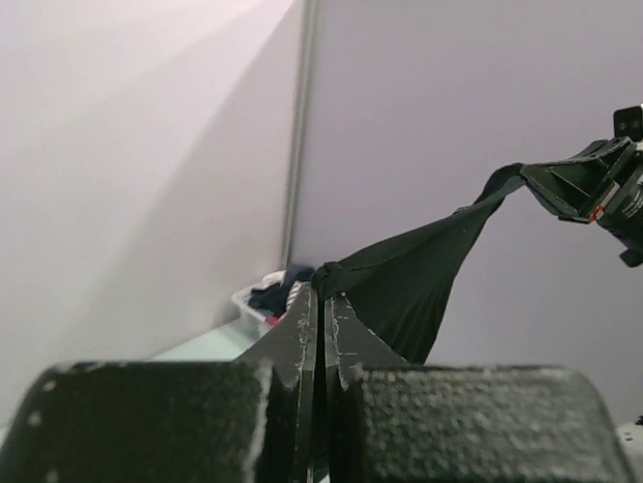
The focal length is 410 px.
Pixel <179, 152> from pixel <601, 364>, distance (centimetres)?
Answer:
Roughly 99.1cm.
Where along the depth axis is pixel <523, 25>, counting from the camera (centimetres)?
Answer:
Roughly 75.0cm.
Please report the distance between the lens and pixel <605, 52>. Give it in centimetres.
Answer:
Roughly 68.6cm.
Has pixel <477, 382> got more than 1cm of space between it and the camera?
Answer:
Yes.
